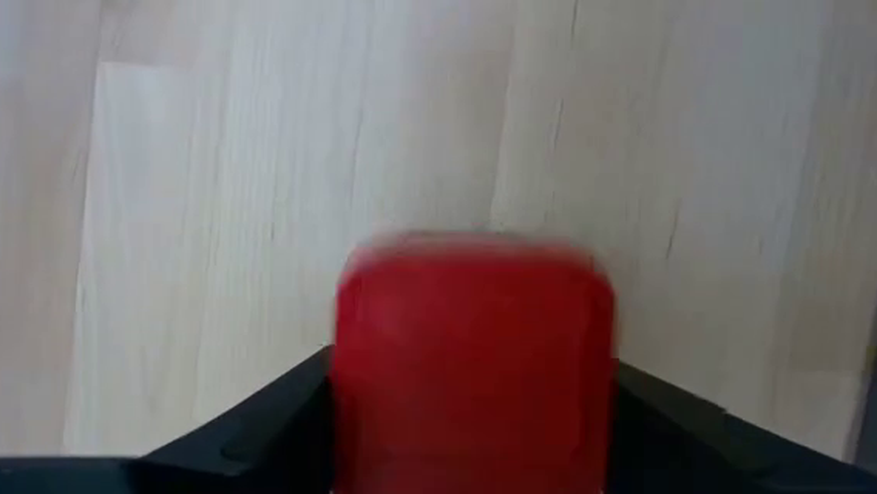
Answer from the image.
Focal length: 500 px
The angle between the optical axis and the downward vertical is 1 deg.
